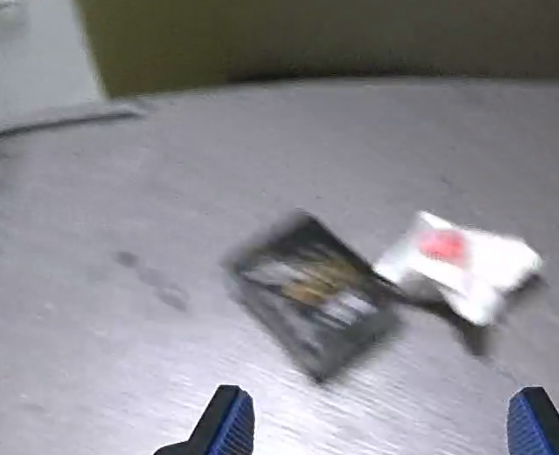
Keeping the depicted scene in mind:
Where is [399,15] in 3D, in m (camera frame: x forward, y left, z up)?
(0.754, -0.171, 0.324)

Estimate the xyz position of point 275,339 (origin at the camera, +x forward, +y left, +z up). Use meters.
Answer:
(0.214, 0.002, -0.045)

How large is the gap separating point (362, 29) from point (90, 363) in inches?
27.60

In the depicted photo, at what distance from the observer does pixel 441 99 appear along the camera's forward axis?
31.1 cm

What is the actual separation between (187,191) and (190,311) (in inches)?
3.05

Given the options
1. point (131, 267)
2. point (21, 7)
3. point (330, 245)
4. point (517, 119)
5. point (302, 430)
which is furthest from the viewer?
point (21, 7)

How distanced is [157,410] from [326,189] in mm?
136

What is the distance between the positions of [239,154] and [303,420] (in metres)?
0.159

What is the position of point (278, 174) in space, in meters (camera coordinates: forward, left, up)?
(0.283, 0.001, 0.028)

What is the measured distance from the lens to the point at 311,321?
19.3 cm

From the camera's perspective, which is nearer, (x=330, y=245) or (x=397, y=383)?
(x=397, y=383)

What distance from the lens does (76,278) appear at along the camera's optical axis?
0.831 feet

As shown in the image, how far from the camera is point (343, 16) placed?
0.773m

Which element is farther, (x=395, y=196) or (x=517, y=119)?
(x=517, y=119)

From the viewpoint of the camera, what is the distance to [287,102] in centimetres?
32.7

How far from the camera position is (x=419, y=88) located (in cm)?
32.2

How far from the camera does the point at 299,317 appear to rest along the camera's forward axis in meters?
0.195

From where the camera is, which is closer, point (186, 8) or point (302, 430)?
point (302, 430)

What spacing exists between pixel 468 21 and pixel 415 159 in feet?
1.899

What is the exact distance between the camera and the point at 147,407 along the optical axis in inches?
7.92

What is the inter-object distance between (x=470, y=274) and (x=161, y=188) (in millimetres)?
170

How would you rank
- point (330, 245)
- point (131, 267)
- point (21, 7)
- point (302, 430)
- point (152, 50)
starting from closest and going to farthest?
1. point (302, 430)
2. point (330, 245)
3. point (131, 267)
4. point (152, 50)
5. point (21, 7)

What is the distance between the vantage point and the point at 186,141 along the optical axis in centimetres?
31.5
